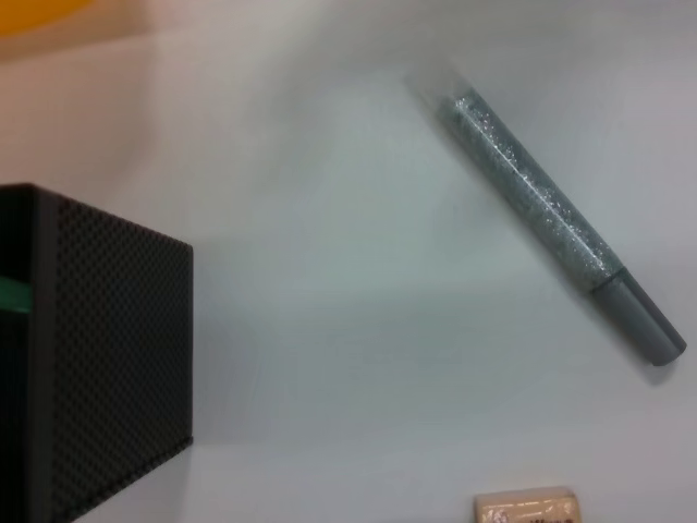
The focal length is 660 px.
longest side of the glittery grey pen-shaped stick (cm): 13
